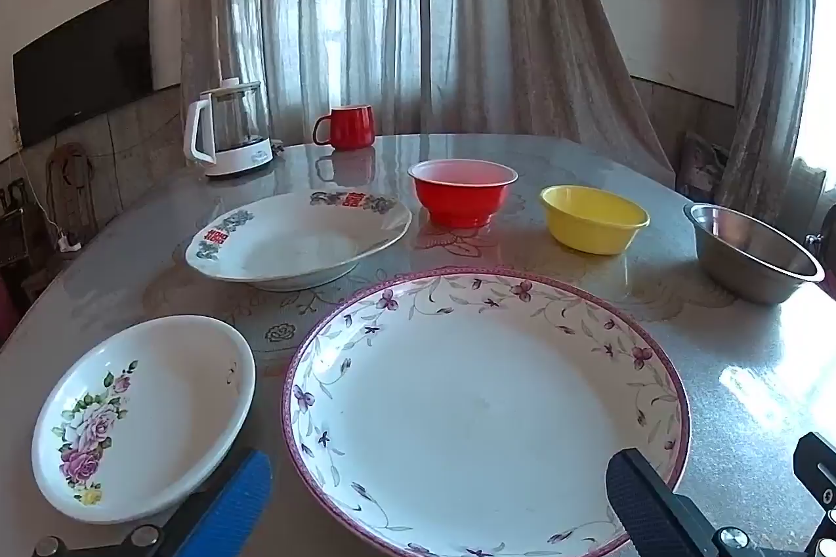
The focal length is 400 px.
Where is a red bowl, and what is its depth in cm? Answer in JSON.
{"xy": [462, 191], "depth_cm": 36.4}
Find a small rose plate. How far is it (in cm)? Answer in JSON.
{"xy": [146, 418], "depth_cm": 18.5}
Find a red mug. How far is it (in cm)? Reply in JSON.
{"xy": [346, 128], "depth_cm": 69.4}
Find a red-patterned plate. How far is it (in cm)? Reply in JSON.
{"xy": [300, 241], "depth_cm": 37.0}
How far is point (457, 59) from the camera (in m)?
1.61
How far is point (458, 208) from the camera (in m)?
0.38
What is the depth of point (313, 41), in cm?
140.3
